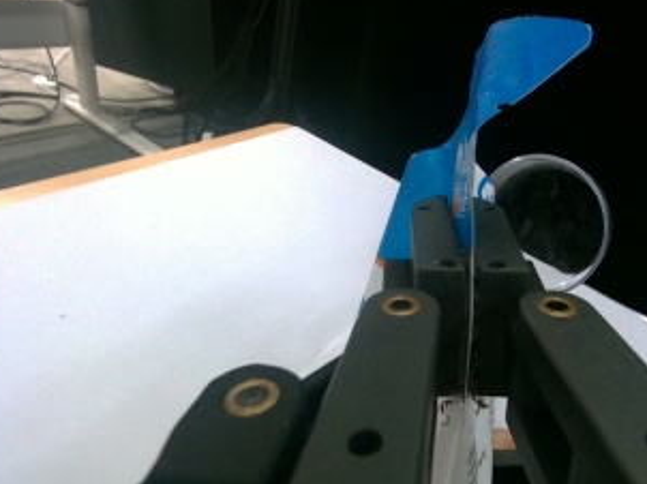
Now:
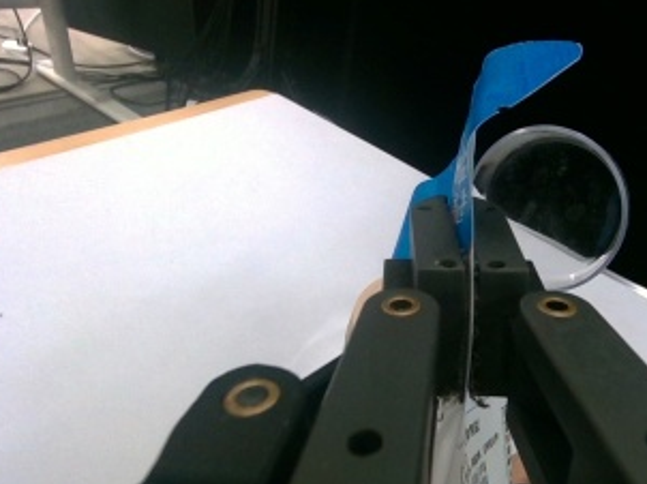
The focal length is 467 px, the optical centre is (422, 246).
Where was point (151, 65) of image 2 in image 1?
[170, 99]
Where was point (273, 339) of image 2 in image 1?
[295, 345]
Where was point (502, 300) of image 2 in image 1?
on the gripper
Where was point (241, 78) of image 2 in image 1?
[255, 112]
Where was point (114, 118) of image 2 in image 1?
[135, 150]
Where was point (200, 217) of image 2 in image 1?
[229, 236]
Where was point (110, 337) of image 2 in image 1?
[152, 339]
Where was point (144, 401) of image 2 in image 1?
[183, 396]
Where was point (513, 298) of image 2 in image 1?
on the gripper
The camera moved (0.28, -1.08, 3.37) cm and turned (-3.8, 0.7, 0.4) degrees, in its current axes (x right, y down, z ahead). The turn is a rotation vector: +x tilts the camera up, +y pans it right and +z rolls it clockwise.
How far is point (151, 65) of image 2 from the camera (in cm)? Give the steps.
In image 1: (170, 99)
Lens distortion: small
With the camera's turn undone = (170, 99) rotated by (3.8, -0.7, -0.4) degrees = (155, 65)
Shift in x = 155 - 151 = 4 px, too small to triangulate
Estimated depth: about 185.8 cm
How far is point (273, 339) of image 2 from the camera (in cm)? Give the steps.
In image 1: (295, 345)
Lens distortion: small
With the camera's turn undone = (295, 345) rotated by (3.8, -0.7, -0.4) degrees = (291, 314)
Shift in y = 314 - 339 = -25 px
Pixels from centre = 314 - 246 = 68 px
Depth = (focal length * move down - pixels from centre * move ahead) / shift = (467 * (-1.08) - 68 * 3.37) / (-25) = (-504.36 - 229.16) / (-25) = -733.52 / (-25) = 29.3 cm
